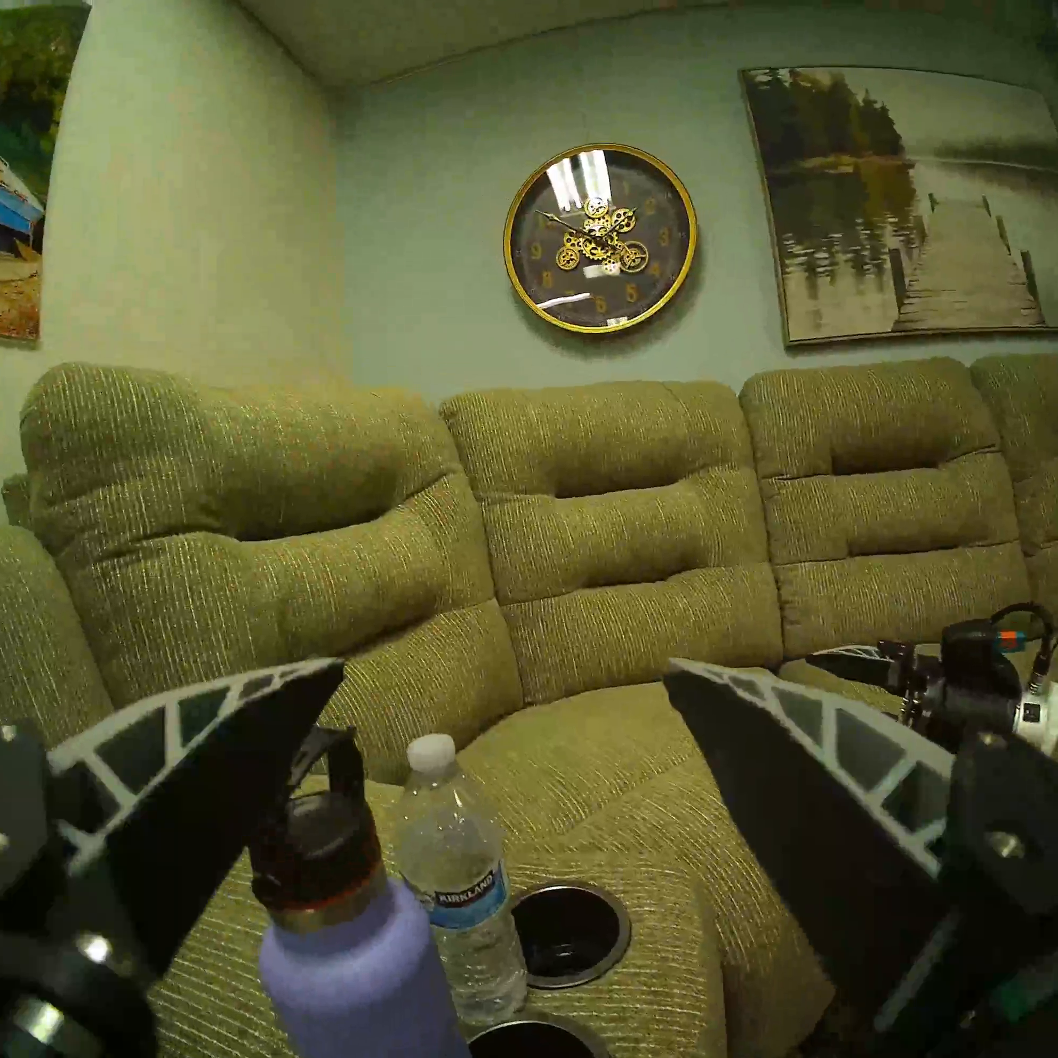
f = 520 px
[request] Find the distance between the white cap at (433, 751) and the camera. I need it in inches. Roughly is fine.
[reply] 11 inches.
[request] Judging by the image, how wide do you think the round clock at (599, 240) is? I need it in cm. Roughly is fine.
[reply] 59 centimetres.
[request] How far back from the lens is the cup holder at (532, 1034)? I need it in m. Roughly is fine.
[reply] 0.28 metres.
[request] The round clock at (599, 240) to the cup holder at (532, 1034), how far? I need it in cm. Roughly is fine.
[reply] 177 centimetres.
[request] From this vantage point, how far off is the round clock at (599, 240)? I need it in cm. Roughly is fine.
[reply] 155 centimetres.
